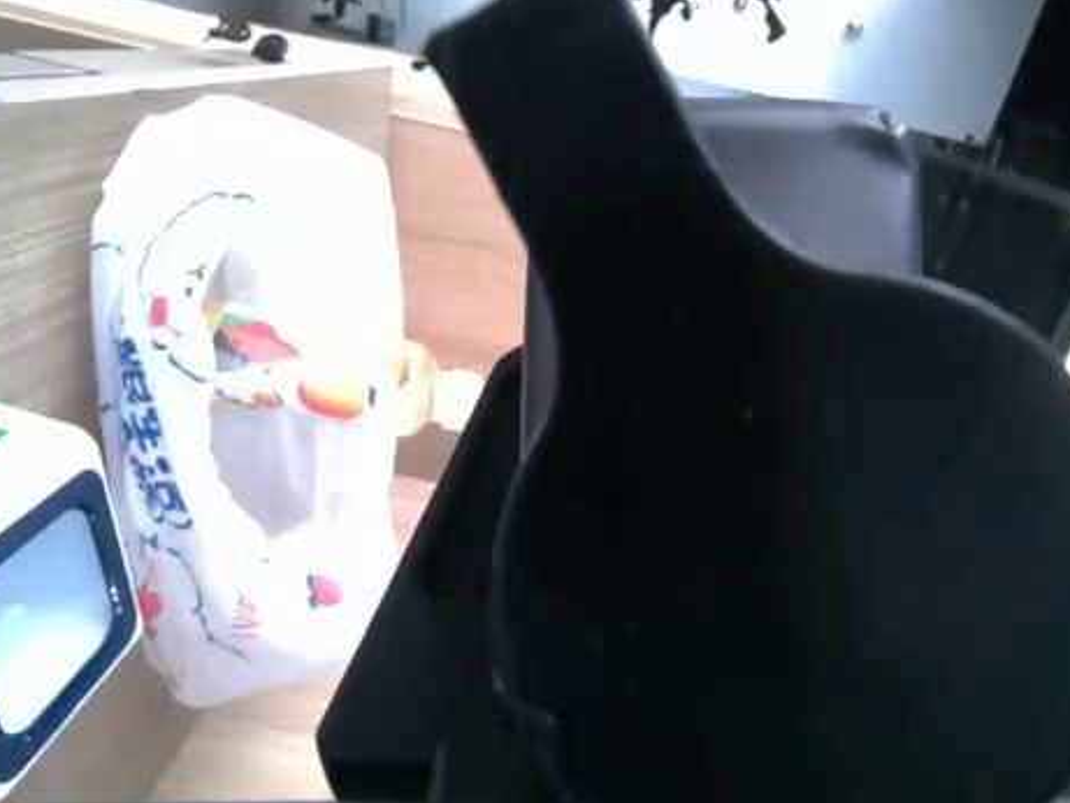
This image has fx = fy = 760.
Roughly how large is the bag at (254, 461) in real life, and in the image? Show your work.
True span: about 33.2 cm
Endpoints: (236, 99), (266, 686)
Span in the image = sqrt((266 - 236)^2 + (686 - 99)^2) = 588 px
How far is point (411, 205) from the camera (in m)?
0.825
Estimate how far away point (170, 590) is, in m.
0.396
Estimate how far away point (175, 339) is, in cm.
34.2
